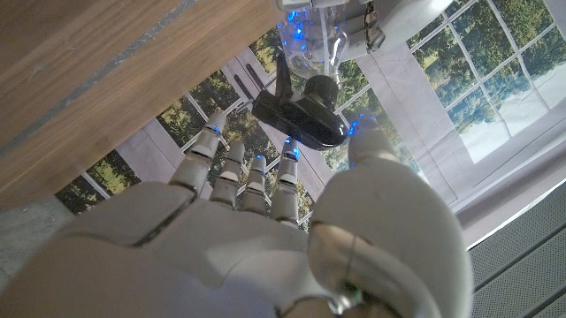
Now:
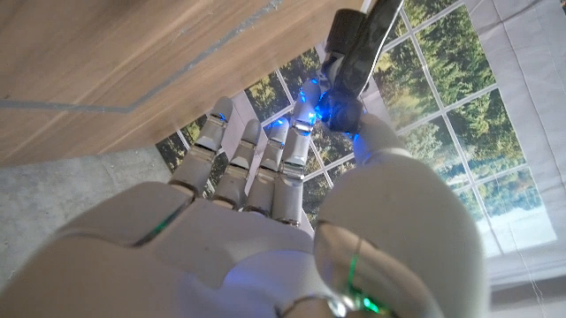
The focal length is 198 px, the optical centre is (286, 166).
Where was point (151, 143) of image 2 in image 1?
[48, 194]
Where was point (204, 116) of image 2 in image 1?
[114, 151]
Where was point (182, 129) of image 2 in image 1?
[89, 170]
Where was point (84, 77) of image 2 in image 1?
out of view
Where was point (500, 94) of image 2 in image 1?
[373, 91]
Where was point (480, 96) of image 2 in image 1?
[361, 95]
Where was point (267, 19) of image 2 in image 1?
[149, 49]
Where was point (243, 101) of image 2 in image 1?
[157, 128]
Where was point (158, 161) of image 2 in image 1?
[62, 213]
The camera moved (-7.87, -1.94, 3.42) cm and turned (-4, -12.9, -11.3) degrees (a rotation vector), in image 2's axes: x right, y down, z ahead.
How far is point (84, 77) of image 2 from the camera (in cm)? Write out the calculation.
Same point in image 1: out of view, so can't triangulate
Estimated depth ≈ 25.3 cm
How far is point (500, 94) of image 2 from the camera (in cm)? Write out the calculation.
Same point in image 1: (373, 91)
Lens distortion: small, but non-square pixels can throw off triangulation
Estimated depth ≈ 46.5 cm
